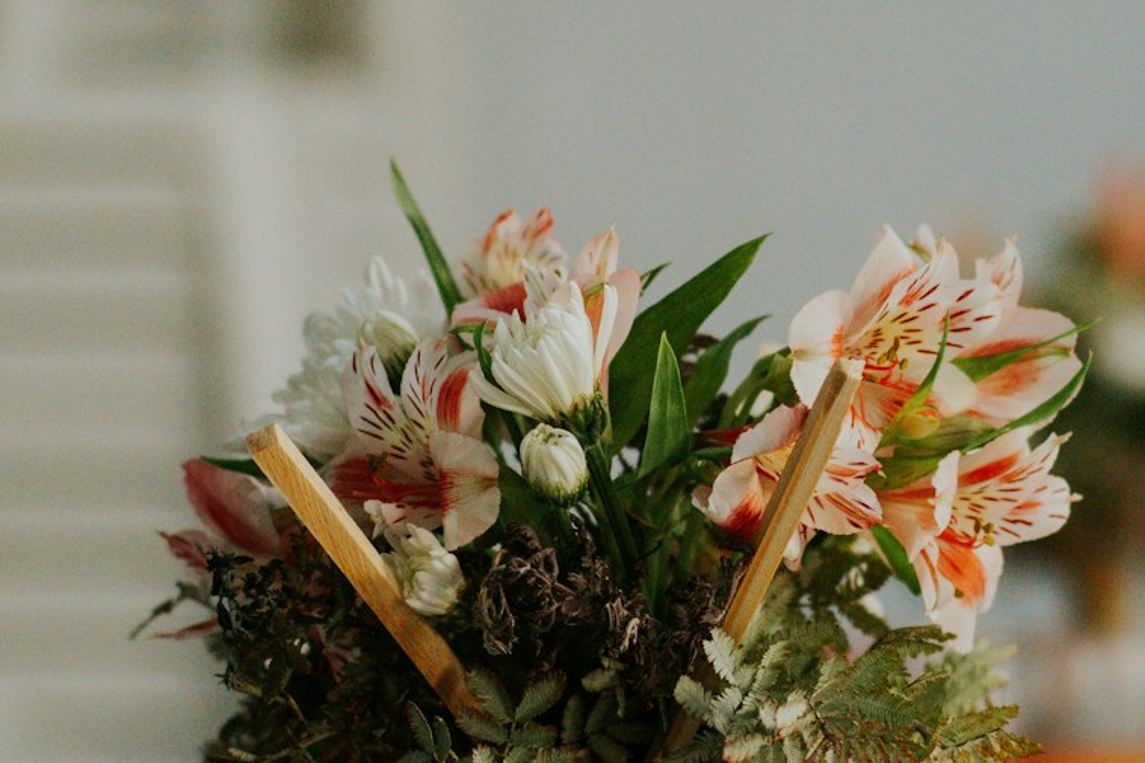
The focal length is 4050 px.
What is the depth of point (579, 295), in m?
1.019
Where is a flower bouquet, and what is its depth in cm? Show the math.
Pixel: (623, 582)
Endpoints: (237, 686), (1050, 461)
Apparent size = √((1050 − 237)² + (686 − 461)²) = 844 px
Real size ≈ 21.6 cm
Distance = focal length × real size / apparent size = 4050 × 21.6 / 844 = 103.6 cm
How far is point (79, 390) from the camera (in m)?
1.951
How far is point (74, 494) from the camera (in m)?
1.959
